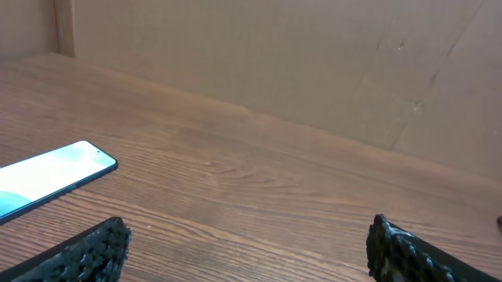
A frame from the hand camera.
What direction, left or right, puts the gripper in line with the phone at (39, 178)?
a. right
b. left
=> b. left
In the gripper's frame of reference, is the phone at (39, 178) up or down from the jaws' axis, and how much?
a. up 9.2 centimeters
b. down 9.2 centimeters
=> b. down 9.2 centimeters
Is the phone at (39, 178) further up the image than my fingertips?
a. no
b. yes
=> b. yes
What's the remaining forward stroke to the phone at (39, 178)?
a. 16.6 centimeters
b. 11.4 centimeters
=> a. 16.6 centimeters
